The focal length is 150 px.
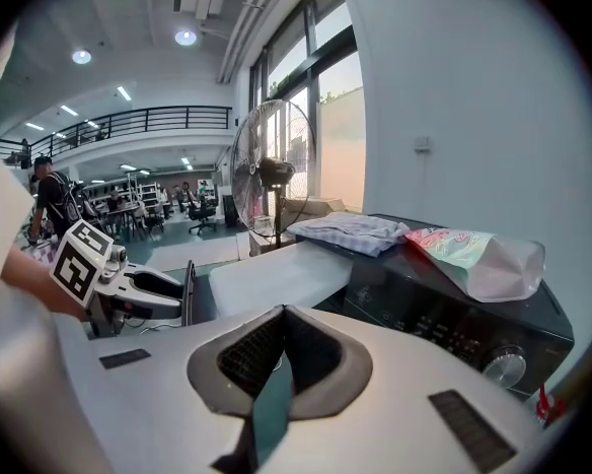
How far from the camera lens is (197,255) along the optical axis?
2050 millimetres

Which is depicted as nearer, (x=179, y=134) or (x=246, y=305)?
(x=246, y=305)

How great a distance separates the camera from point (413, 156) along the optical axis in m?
0.695

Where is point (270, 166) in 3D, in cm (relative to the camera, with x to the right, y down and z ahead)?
(-14.1, -39.0, 79.7)

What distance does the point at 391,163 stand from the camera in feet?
2.660

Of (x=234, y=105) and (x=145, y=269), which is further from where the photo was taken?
(x=234, y=105)

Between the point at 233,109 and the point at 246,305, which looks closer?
the point at 246,305

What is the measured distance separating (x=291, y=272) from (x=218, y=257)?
2.070 meters

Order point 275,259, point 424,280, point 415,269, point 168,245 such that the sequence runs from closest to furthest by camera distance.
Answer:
1. point 424,280
2. point 415,269
3. point 275,259
4. point 168,245

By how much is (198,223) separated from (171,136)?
107.40 inches

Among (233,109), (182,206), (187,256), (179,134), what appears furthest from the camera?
(182,206)

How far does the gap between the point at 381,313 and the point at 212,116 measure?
5.733m

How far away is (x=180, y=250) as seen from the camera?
2.166m

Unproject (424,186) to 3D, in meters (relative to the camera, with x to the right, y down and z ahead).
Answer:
(0.709, -0.272, 0.688)

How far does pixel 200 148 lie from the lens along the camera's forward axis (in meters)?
3.979

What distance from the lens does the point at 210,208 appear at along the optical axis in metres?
3.221

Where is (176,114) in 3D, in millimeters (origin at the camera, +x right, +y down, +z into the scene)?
(-3484, -3650, 3005)

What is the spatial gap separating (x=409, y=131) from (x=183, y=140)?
518.7cm

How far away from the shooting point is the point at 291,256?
358 millimetres

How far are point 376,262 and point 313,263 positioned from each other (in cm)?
13.1

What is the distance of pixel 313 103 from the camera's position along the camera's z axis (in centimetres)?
156.6

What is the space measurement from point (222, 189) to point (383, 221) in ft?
15.706

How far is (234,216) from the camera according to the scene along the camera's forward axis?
11.713 ft
